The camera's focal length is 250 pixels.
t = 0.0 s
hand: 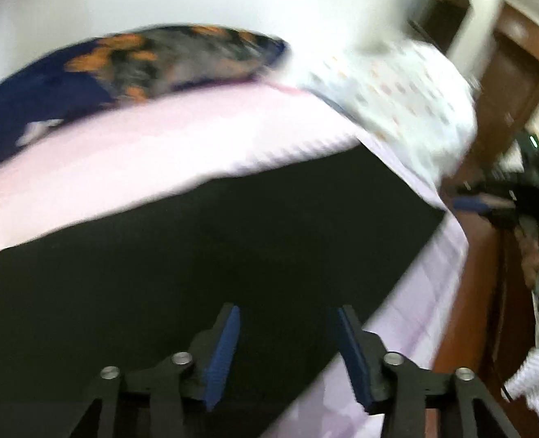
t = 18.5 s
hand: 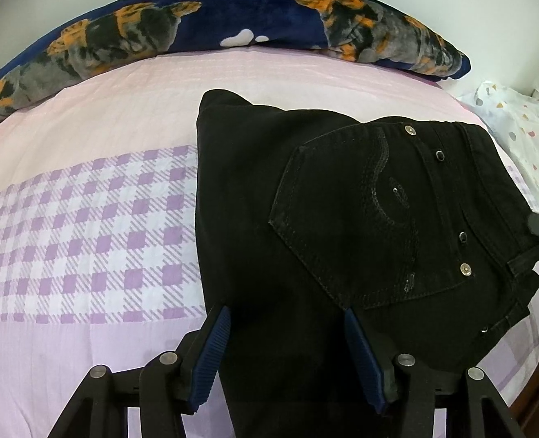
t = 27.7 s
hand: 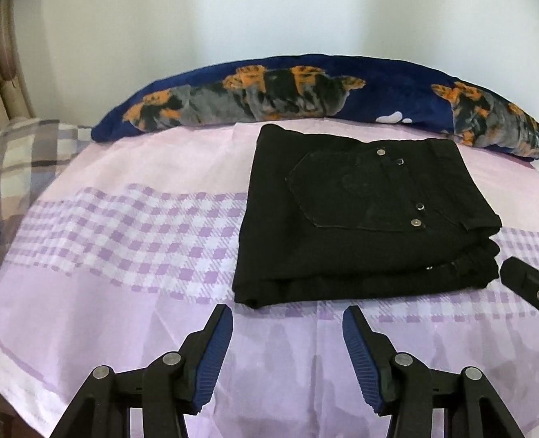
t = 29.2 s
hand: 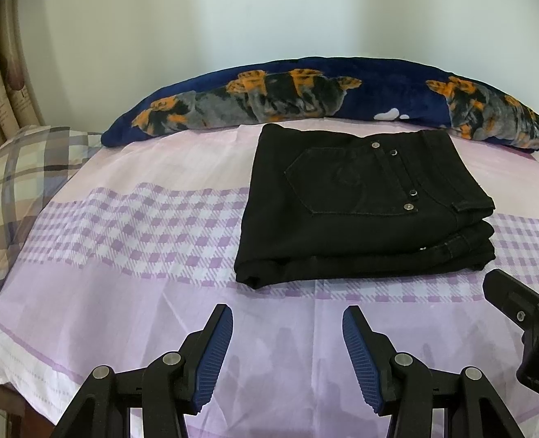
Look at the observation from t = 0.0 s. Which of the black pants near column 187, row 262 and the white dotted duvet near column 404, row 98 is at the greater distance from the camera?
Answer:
the white dotted duvet
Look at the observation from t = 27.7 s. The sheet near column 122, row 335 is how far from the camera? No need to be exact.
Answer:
The depth is 18 centimeters.
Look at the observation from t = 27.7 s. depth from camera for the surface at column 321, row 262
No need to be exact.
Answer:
Roughly 20 centimeters from the viewpoint.
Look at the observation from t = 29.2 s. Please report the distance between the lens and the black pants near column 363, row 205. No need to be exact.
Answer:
23 centimeters, roughly.
